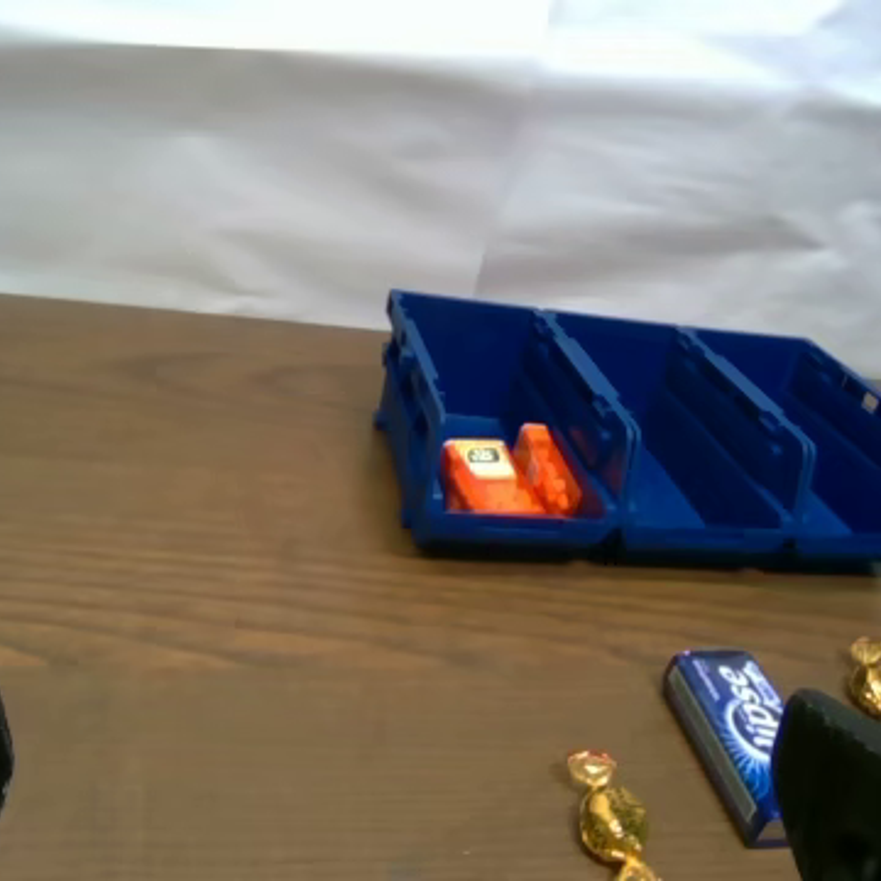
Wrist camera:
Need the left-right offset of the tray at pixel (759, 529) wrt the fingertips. Right by 18.1 centimetres
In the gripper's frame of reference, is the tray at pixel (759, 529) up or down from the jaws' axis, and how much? Down by 15.0 centimetres
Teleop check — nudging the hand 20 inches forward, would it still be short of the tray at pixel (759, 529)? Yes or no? No
